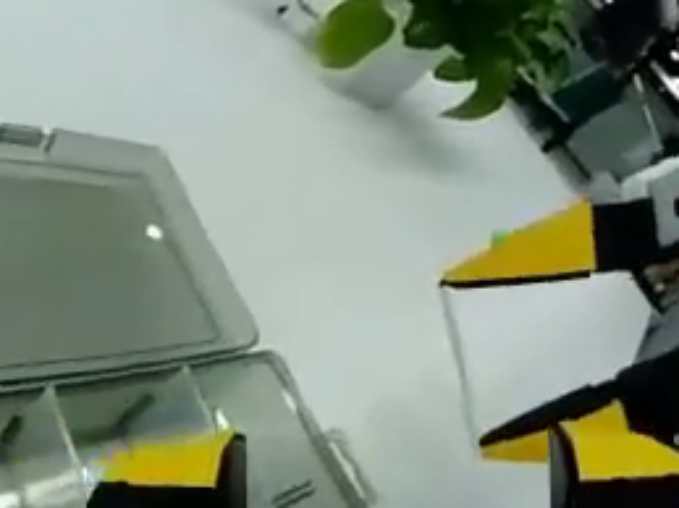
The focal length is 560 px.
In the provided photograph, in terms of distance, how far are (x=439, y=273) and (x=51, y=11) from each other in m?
0.391

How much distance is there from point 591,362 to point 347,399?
0.519 m

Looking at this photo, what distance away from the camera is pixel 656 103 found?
4.669 m

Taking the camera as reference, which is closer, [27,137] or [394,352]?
[27,137]

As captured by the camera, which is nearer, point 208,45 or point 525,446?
point 525,446

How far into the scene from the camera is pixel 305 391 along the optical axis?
28.9 cm

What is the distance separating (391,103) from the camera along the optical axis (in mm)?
689

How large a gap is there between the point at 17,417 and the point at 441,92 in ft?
3.309

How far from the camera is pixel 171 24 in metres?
0.414

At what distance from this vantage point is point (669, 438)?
0.476 feet

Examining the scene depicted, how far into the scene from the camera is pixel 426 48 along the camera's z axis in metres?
0.581

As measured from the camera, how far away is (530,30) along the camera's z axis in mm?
551

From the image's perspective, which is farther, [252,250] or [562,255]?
[252,250]

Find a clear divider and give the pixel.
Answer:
[525, 354]

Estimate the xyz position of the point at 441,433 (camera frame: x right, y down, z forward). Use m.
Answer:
(0.066, 0.121, 0.353)

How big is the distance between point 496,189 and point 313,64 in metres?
0.422

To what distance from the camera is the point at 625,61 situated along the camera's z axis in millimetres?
1743

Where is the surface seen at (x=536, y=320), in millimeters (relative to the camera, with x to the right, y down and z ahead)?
(231, 83, 627)
